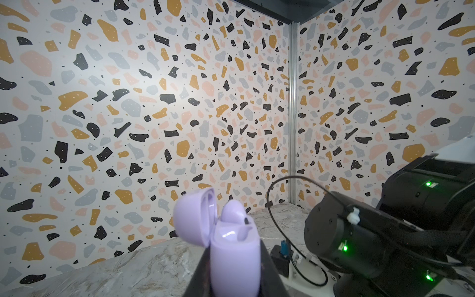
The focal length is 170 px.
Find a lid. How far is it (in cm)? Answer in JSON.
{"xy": [195, 210], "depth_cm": 7.5}
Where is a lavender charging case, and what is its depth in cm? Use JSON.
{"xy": [238, 242], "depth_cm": 7.0}
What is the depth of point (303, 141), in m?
0.939
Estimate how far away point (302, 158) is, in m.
0.955
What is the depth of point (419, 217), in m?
0.171
